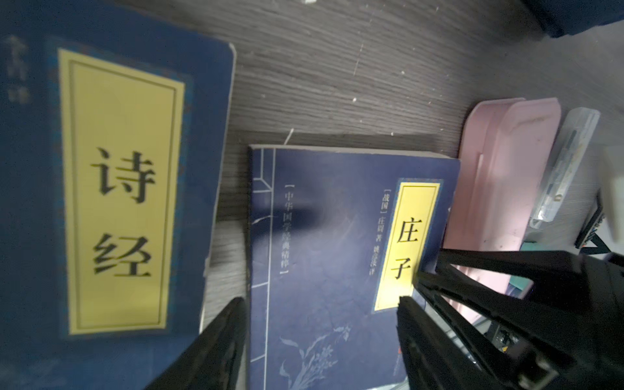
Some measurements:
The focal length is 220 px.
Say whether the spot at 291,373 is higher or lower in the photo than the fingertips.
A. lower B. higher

A

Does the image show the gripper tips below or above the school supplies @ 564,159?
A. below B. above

A

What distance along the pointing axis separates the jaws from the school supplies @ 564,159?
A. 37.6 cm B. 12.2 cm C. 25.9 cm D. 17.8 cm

D

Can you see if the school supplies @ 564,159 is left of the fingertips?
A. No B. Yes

A

